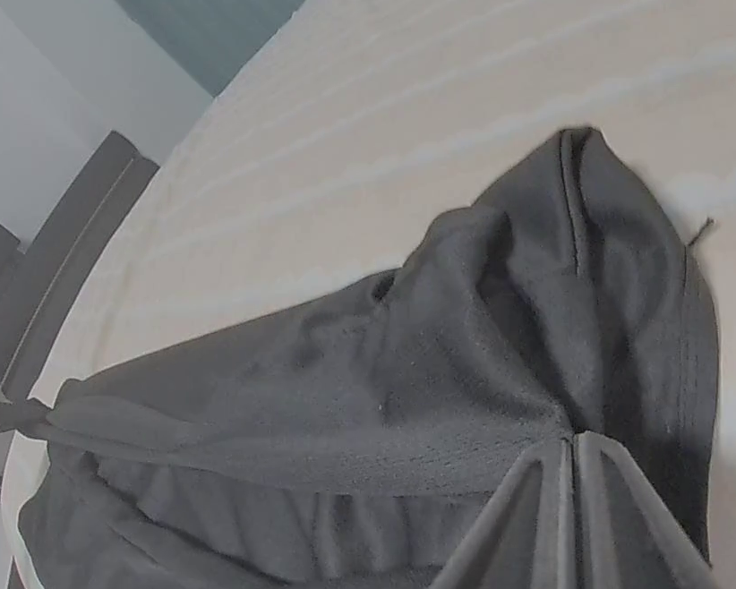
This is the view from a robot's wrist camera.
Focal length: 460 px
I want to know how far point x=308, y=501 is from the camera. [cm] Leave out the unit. 18.1
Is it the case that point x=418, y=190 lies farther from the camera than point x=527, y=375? Yes
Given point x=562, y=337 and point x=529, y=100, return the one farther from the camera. point x=529, y=100
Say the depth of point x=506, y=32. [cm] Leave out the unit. 27.7
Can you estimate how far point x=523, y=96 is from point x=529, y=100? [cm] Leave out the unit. 0.7
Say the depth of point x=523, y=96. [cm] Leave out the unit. 22.3
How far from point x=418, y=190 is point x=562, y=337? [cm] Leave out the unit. 14.7
